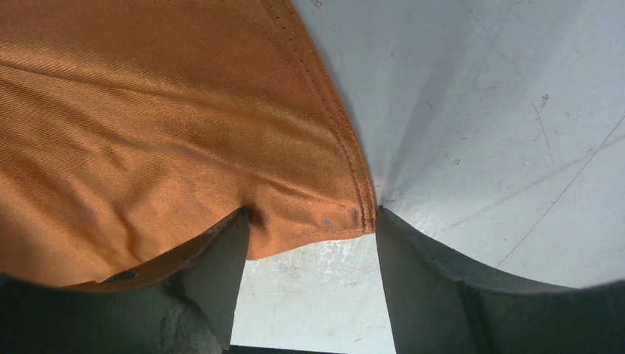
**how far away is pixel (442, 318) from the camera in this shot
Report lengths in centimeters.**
Close to 7.3cm.

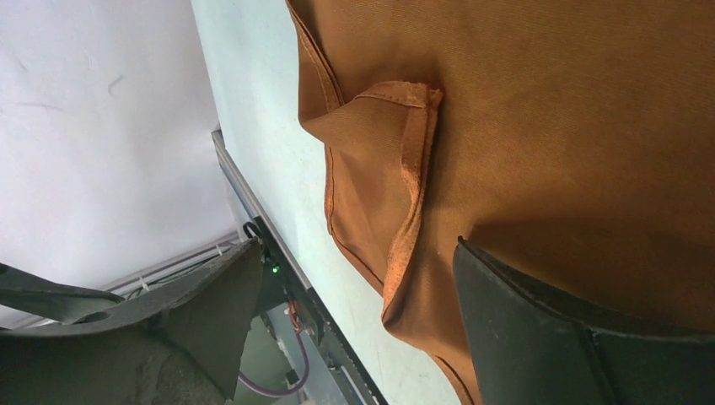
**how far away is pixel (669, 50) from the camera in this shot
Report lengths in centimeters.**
Close to 7.6cm.

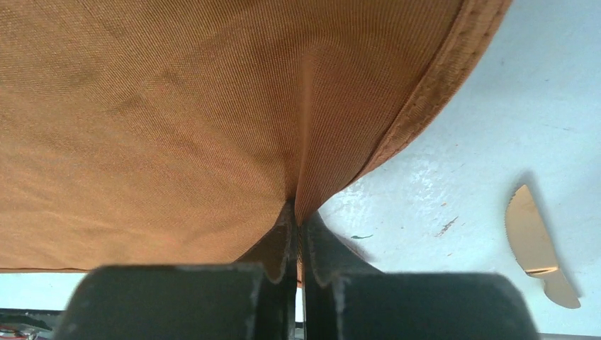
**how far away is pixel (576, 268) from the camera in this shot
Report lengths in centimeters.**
Close to 19.9cm.

